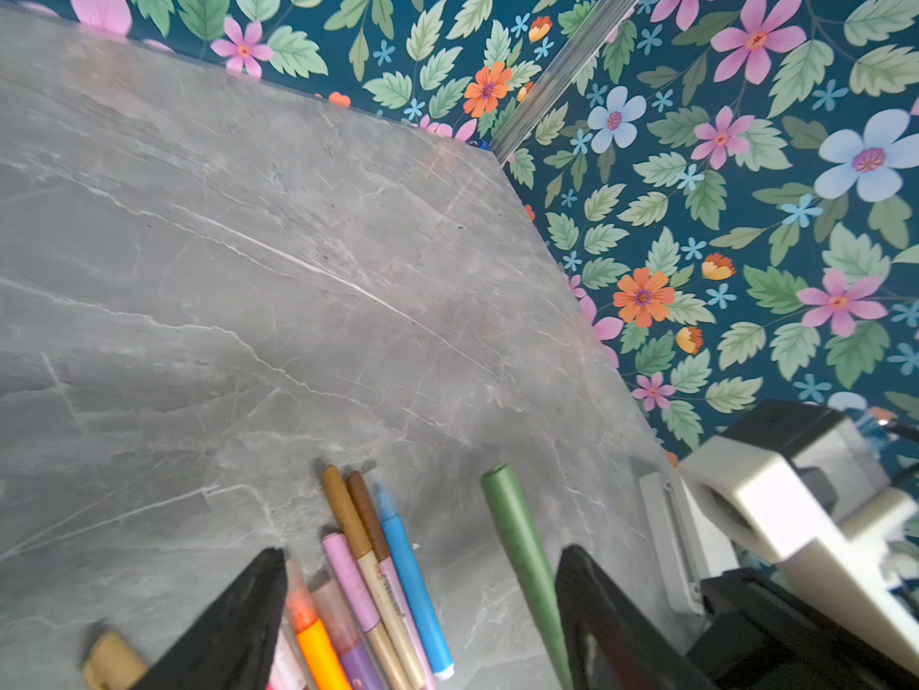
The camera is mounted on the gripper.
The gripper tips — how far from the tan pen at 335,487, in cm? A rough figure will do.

The gap is 18 cm.

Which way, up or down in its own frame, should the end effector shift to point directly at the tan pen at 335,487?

Go down.

